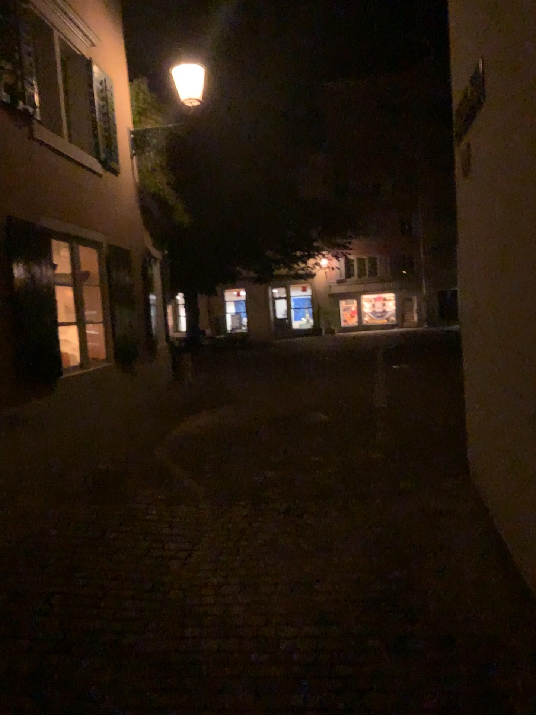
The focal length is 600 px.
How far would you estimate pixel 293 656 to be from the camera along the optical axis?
2.51 meters

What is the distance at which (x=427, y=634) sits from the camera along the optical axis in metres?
2.56

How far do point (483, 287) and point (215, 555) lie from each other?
2.16 meters

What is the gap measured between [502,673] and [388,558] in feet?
3.37

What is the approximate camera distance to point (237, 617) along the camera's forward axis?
9.36 ft

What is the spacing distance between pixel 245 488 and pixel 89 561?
1457mm

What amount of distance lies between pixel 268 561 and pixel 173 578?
539 millimetres

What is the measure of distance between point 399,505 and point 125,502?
201 centimetres

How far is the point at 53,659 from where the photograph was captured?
8.65 ft

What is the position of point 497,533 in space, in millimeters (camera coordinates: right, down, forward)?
(1221, 975, 3176)

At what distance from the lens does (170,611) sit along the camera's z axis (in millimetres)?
2975

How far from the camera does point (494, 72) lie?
255cm

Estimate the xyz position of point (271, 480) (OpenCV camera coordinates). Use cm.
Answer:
(3, 107, 489)

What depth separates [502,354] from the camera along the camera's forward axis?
118 inches

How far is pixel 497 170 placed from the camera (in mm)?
2705

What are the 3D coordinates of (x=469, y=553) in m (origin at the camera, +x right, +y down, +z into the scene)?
(1.09, 1.10, 3.22)

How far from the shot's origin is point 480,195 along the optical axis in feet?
9.59
